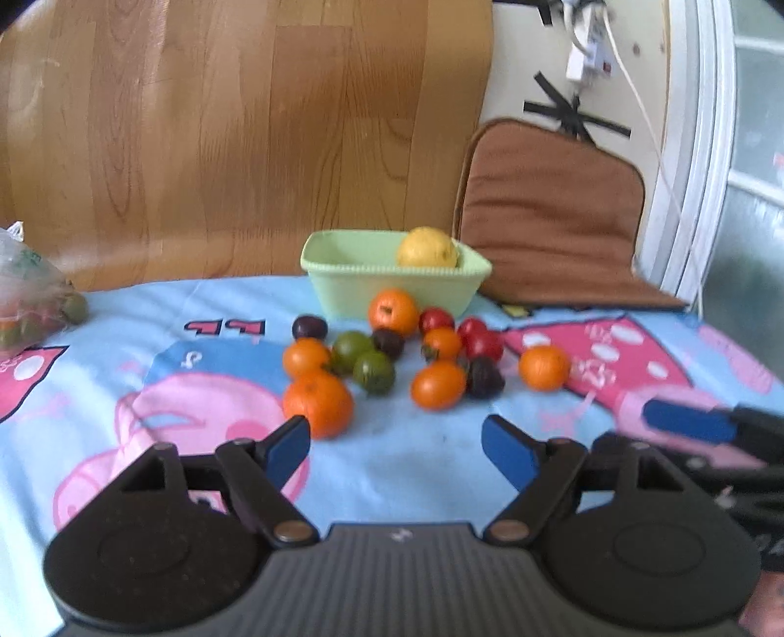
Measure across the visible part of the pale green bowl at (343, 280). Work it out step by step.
Real size ≈ 15.8 cm
Edge pixels: (306, 274), (487, 277)
Apparent size = sqrt((487 - 306)^2 + (277 - 274)^2) = 181 px
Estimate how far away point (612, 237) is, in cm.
54.2
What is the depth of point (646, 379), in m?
0.264
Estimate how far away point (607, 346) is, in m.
0.314
